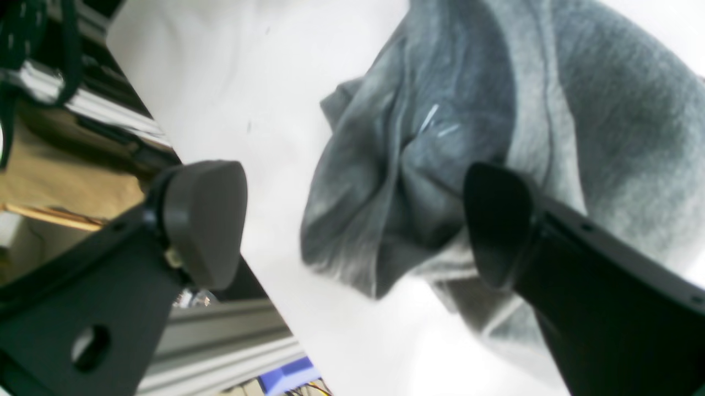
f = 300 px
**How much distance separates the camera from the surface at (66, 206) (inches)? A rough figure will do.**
31

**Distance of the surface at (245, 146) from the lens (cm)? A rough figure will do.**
34

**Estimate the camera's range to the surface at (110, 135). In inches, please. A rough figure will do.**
35

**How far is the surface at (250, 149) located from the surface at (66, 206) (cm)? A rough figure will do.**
77

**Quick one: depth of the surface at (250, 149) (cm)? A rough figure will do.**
33

